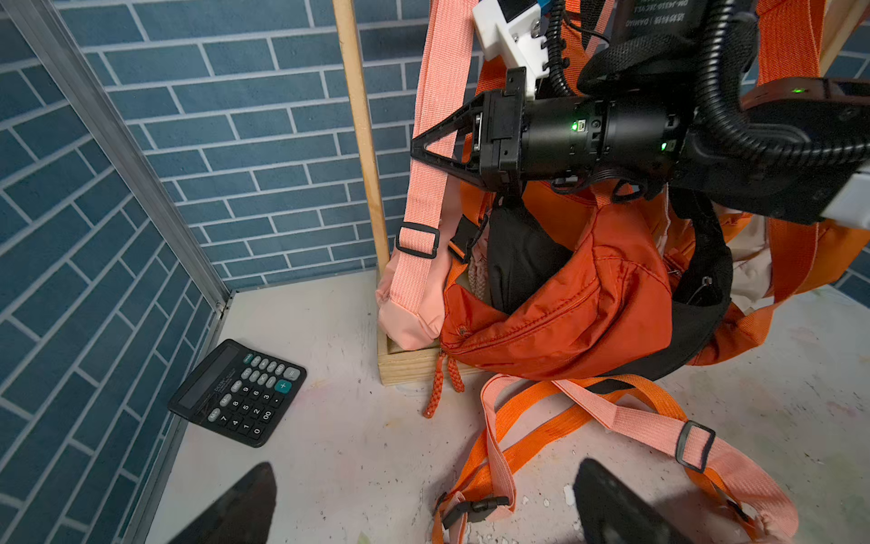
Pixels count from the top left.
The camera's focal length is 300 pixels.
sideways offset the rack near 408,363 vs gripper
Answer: 2.4 cm to the left to line up with the rack near 408,363.
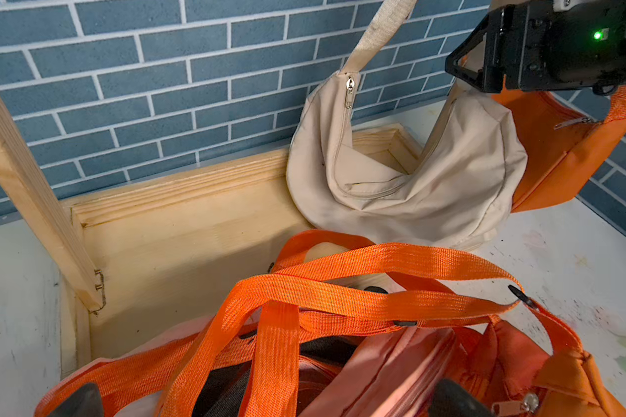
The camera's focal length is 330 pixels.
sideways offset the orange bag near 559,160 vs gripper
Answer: 30.6 cm to the right to line up with the orange bag near 559,160.
